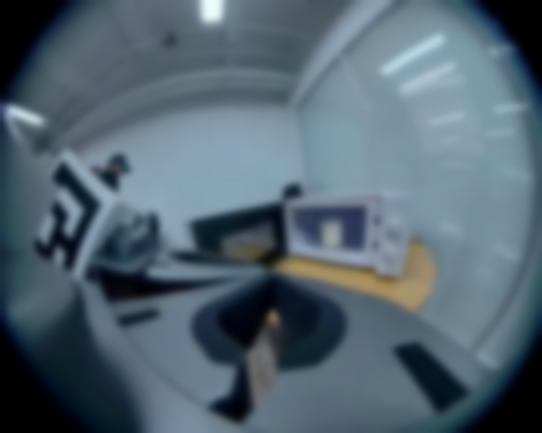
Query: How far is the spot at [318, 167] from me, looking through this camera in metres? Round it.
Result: Approximately 1.6 metres
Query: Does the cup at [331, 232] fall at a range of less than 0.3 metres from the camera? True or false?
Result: False
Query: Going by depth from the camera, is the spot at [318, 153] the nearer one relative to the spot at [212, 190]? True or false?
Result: True
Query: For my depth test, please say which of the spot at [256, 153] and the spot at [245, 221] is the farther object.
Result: The spot at [256, 153]
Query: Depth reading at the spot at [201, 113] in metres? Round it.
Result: Approximately 1.7 metres
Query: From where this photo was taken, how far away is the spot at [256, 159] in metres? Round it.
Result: Approximately 2.0 metres
